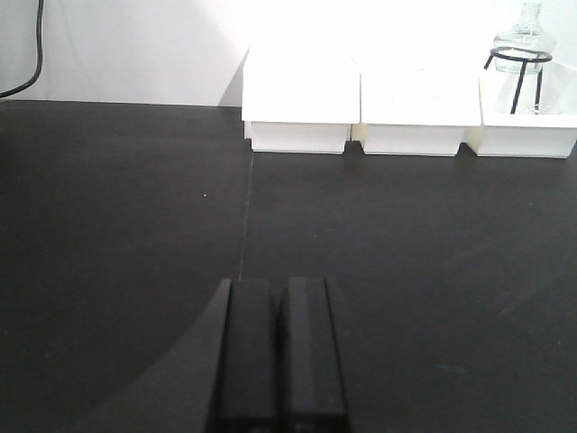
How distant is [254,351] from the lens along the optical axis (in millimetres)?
86

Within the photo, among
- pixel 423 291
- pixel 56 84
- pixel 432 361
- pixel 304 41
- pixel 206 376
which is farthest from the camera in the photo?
pixel 56 84

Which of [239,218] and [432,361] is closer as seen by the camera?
[432,361]

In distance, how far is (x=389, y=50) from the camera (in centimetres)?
75.3

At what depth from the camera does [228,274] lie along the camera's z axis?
1.243 feet

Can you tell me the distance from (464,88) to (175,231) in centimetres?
41.9

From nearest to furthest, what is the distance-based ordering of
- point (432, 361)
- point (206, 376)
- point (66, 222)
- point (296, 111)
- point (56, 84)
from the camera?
point (206, 376) → point (432, 361) → point (66, 222) → point (296, 111) → point (56, 84)

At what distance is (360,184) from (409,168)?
90mm

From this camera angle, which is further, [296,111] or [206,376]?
[296,111]

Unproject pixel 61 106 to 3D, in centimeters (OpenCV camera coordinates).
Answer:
(-36.5, -15.2, 75.6)

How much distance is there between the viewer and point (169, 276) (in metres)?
0.376

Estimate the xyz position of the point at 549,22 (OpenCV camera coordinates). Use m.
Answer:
(0.448, -0.289, 0.738)

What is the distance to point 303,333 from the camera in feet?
0.292

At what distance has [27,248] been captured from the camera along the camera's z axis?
404mm

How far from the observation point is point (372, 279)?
380 millimetres

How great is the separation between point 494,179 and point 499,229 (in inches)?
4.93

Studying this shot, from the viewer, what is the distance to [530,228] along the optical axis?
18.14 inches

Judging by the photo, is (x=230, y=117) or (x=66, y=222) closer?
(x=66, y=222)

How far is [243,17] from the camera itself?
72.3 cm

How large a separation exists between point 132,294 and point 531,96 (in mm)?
628

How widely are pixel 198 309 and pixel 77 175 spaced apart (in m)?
0.286

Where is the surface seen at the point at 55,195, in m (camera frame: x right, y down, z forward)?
(-0.244, -0.002, 0.490)

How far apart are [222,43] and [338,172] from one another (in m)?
0.332
